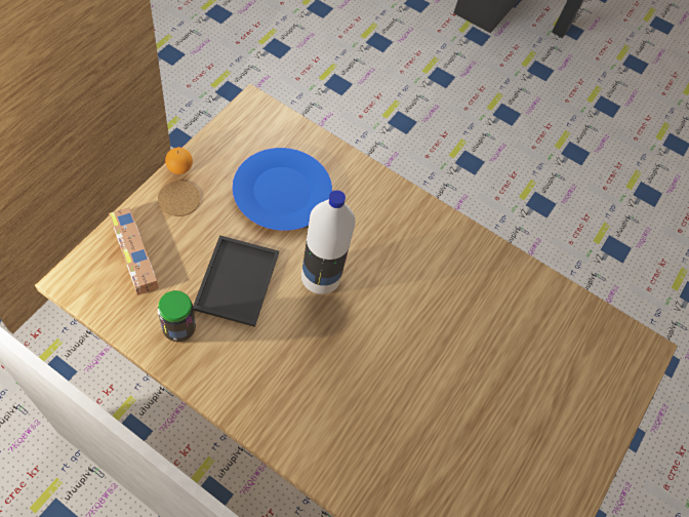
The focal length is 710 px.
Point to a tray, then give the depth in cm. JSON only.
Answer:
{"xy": [236, 281], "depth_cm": 153.8}

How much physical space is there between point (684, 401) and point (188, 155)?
5.762ft

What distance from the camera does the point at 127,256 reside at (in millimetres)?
1497

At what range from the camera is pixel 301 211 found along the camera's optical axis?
1.64m

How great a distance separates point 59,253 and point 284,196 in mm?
884

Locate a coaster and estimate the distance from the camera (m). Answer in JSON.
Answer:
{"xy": [178, 198], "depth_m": 1.622}

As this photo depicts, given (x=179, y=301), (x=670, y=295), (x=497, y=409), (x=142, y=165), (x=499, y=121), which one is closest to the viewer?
(x=179, y=301)

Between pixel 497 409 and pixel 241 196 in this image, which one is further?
pixel 241 196

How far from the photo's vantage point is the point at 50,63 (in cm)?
164.3

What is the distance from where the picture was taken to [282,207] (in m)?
1.64

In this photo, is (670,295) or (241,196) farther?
(670,295)

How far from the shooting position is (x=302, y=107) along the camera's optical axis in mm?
2753

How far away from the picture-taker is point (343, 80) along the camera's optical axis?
284.6cm

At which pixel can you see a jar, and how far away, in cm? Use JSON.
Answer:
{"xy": [176, 316], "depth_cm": 136.5}

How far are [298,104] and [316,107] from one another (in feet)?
0.23

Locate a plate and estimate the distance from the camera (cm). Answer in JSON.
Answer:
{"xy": [280, 188], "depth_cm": 167.0}

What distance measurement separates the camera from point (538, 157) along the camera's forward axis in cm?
277.2

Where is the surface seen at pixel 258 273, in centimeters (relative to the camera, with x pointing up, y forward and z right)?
(-3.2, 155.5, -18.8)

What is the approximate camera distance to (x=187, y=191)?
64.32 inches

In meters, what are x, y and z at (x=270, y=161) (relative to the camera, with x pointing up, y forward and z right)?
(0.231, 1.697, -0.178)

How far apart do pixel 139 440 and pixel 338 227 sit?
1.708 ft
